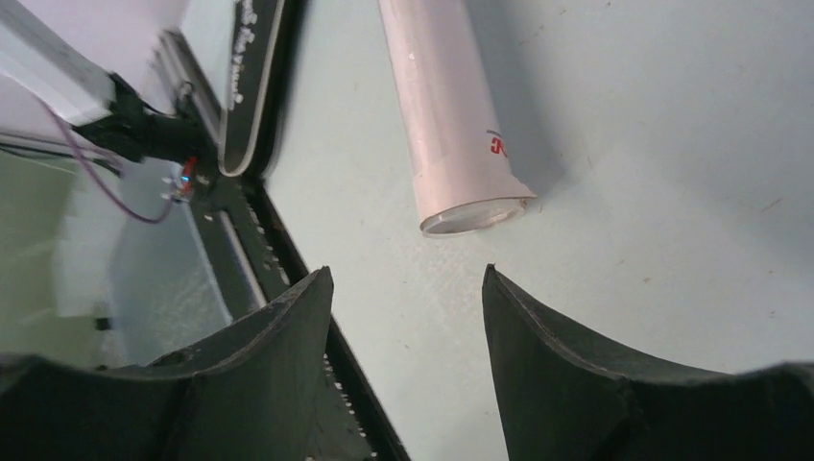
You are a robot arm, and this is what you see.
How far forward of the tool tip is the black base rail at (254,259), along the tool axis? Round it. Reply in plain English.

The gripper's remaining advance to be level with the black base rail at (254,259) is 20 cm.

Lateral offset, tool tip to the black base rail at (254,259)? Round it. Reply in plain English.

For the fingers to line up with the black base rail at (254,259), the hand should shift 18 cm to the left.

